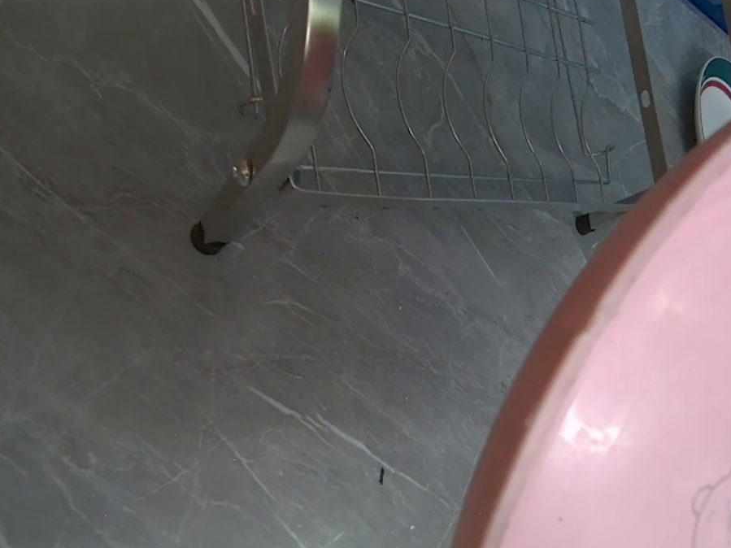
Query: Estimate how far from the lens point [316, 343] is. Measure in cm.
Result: Estimated at 30.5 cm.
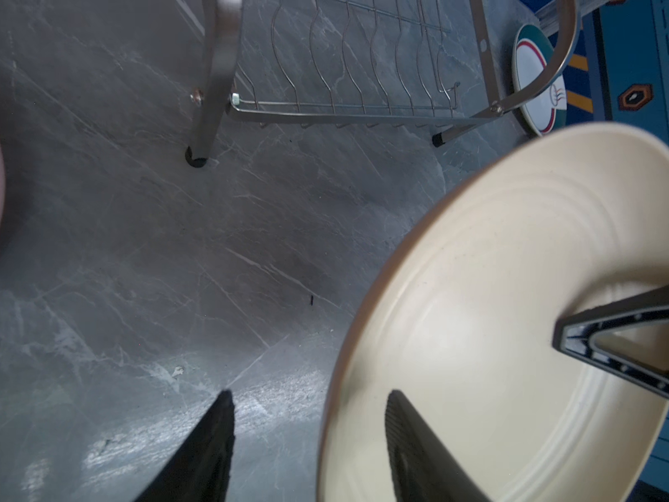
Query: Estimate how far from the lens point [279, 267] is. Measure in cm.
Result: Estimated at 24.8 cm.
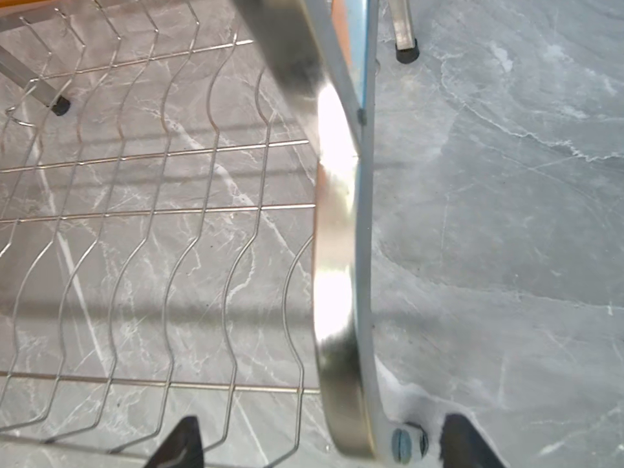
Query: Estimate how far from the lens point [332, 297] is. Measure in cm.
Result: Estimated at 10.9 cm.
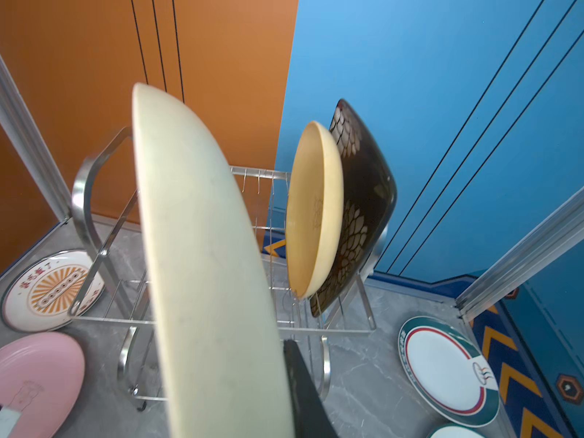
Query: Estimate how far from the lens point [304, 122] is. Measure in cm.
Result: Estimated at 48.3 cm.
